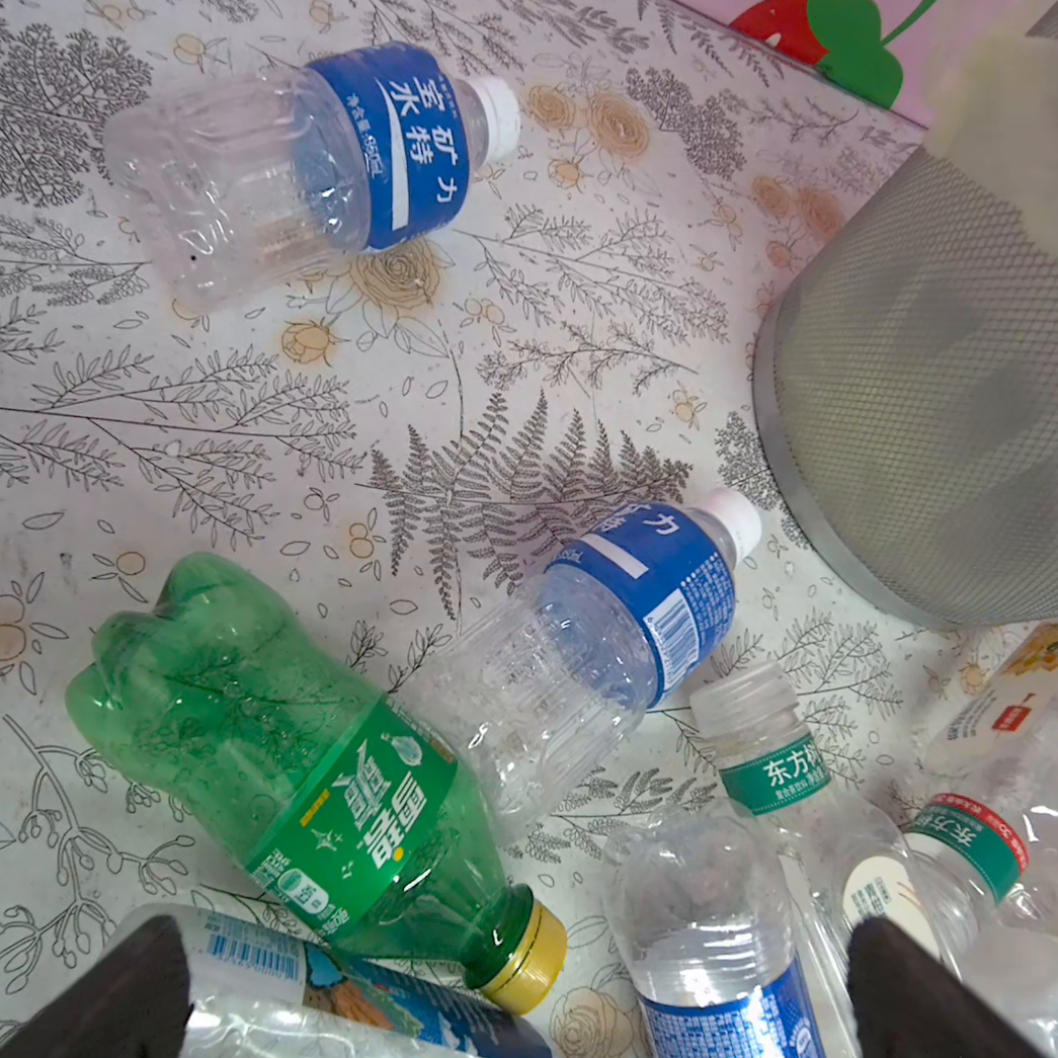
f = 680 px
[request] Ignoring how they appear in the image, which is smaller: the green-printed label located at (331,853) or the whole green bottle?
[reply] The green-printed label
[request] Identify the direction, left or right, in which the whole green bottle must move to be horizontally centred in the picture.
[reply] Right
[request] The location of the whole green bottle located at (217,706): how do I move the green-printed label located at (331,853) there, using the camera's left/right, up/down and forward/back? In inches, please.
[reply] Left: 1.2 inches, up: 1.4 inches and forward: 0.1 inches
